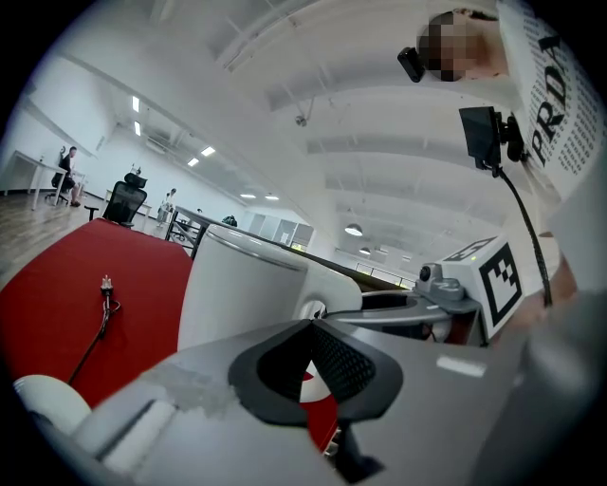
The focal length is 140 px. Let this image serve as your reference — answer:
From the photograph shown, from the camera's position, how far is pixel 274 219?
18.944 ft

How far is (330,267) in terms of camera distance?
0.382 m

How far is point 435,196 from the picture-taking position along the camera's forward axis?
2846 millimetres

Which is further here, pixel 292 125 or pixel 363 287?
pixel 292 125

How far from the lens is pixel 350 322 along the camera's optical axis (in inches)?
4.37

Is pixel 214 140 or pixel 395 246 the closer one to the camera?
pixel 214 140

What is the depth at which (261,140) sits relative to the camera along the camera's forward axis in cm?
233.6

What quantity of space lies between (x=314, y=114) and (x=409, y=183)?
273.4 cm

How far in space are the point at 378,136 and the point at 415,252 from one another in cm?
507.4

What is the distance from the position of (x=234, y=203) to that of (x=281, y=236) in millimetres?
2797

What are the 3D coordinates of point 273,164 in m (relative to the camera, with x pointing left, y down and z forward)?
(0.684, -1.778, 2.779)

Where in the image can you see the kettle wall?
(242, 286)

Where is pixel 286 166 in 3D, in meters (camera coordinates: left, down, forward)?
(0.437, -1.895, 3.069)

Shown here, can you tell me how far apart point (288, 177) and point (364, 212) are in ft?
10.312

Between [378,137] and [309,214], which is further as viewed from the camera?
[309,214]

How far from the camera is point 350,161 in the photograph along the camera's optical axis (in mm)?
3156

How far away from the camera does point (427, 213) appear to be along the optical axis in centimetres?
345.9

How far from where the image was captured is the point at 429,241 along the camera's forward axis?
442.9 centimetres
